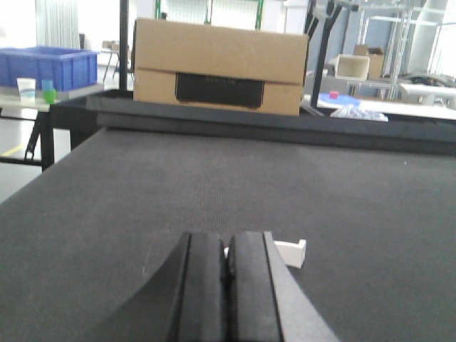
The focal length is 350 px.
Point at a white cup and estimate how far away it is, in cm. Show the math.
Pixel: (26, 85)
Edges: (26, 78), (26, 101)
Apparent size = 101 - 78 = 23 px
Physical size ≈ 9.2 cm
Depth = focal length · physical size / apparent size = 350 · 9.2 / 23 = 140.0 cm
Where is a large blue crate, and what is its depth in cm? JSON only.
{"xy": [70, 67], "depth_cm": 152.3}
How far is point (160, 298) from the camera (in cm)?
8.2
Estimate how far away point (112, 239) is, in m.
0.435
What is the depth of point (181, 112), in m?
0.955
